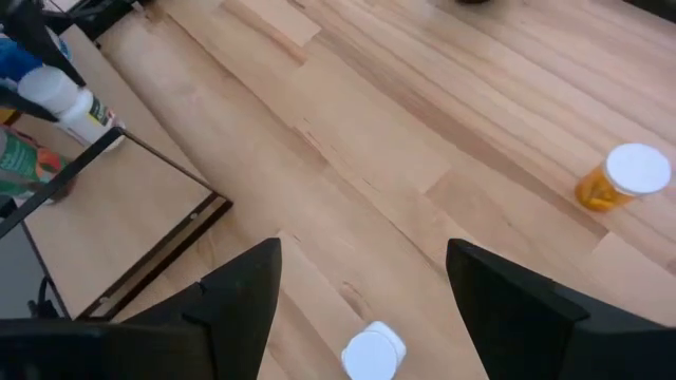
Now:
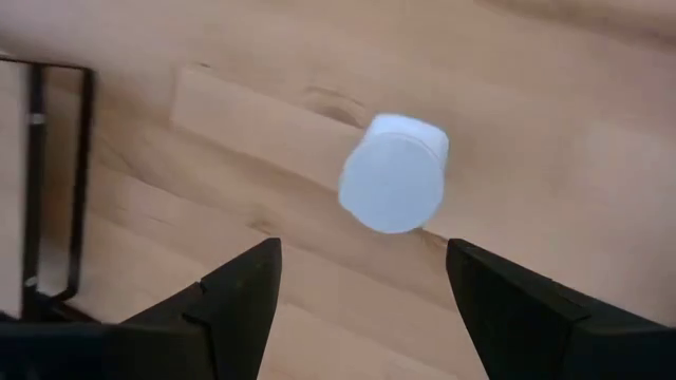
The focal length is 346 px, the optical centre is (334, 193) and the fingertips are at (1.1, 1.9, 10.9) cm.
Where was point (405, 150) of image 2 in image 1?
[383, 345]
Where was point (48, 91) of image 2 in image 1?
[207, 206]
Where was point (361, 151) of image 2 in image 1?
[360, 337]
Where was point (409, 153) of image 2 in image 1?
[384, 349]
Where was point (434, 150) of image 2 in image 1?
[397, 353]
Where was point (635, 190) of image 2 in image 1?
out of view
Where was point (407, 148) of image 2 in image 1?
[385, 344]
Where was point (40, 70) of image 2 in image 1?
[215, 197]
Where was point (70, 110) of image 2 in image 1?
[206, 216]
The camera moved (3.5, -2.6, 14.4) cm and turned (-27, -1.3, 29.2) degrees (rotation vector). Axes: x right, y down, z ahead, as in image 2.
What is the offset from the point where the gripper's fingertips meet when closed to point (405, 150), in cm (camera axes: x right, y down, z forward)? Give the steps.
In image 1: (383, 345)
Lens distortion: small, but the shift is too small to rely on once the turn is undone
Depth by eye ≈ 12.7 cm
Right of the camera = (x − centre x) × depth ÷ focal length = (405 − 334) × 12.7 ÷ 346 = 2.6 cm
Down from the camera = (y − centre y) × depth ÷ focal length = (150 − 193) × 12.7 ÷ 346 = -1.6 cm
Offset = (right, down, depth) − fingertips = (2.6, -1.6, 12.7) − (1.1, 1.9, 10.9) = (1.5, -3.5, 1.8) cm
Would closing now pinch that exact spot? no
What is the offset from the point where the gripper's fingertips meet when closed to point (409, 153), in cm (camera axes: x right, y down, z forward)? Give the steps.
In image 1: (384, 349)
Lens distortion: small, but the shift is too small to rely on once the turn is undone
Depth by eye ≈ 12.7 cm
Right of the camera = (x − centre x) × depth ÷ focal length = (409 − 334) × 12.7 ÷ 346 = 2.8 cm
Down from the camera = (y − centre y) × depth ÷ focal length = (153 − 193) × 12.7 ÷ 346 = -1.5 cm
Offset = (right, down, depth) − fingertips = (2.8, -1.5, 12.7) − (1.1, 1.9, 10.9) = (1.7, -3.4, 1.8) cm
Would closing now pinch that exact spot? no
